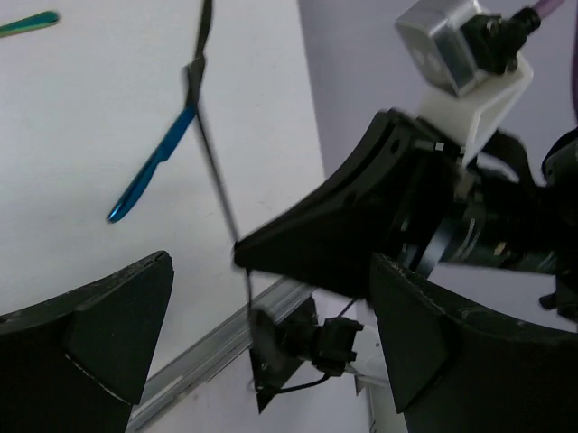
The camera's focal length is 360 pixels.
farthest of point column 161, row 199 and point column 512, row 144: point column 161, row 199
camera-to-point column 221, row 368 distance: 20 in
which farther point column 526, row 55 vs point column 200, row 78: point column 526, row 55
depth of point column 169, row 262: 6 in
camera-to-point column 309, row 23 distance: 30 in
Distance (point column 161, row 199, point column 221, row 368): 10 in
